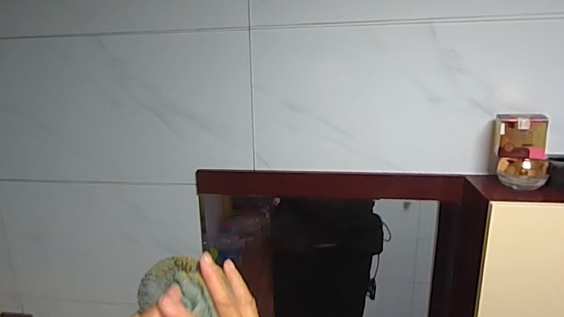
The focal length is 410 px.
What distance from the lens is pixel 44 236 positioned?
103.0cm

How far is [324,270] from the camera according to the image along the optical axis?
1.57 metres

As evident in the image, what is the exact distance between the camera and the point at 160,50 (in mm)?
766

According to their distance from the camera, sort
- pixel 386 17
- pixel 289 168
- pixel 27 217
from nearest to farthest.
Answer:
pixel 386 17 < pixel 289 168 < pixel 27 217

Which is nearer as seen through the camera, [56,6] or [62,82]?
[56,6]

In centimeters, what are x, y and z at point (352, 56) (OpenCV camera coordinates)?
(12.4, -18.3, 75.5)

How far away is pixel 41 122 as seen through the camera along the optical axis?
0.94m

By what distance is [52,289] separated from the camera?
41.98 inches

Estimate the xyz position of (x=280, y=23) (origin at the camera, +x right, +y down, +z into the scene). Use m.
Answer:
(-0.006, -0.241, 0.738)

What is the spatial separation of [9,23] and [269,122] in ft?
1.80

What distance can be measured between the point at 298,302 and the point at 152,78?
1.13 metres

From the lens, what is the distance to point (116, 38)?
2.491ft

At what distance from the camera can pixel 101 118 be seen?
88.8 centimetres

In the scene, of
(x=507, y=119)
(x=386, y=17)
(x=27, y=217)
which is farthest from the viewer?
(x=27, y=217)

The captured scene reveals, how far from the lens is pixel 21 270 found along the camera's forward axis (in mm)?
1011

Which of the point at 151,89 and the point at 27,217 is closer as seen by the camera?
the point at 151,89

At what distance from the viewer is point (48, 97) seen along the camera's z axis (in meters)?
0.90

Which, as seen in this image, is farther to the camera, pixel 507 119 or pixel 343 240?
pixel 343 240

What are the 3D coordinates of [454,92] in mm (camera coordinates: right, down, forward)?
(294, -114, 732)

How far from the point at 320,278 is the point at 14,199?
1083mm

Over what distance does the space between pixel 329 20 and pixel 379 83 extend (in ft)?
0.47

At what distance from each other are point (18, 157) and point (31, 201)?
12.1 centimetres

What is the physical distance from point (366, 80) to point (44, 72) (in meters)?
0.66
